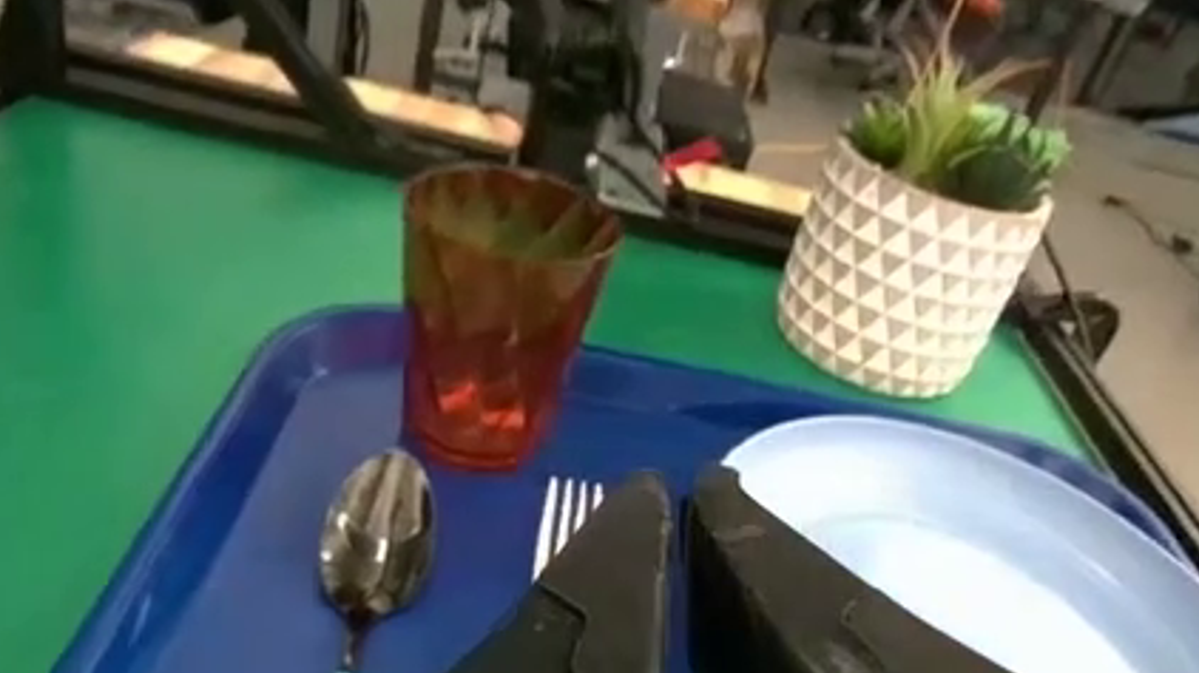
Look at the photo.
The cup near <515, 282> is roughly 7 cm across.
Taking its longest dimension, the cup near <515, 282> measures about 13 cm.
From the camera's viewpoint, the closer of the plate near <990, 549> and the tray near <214, 628> is the tray.
The distance from the camera to the cup near <515, 282> is 34 cm.
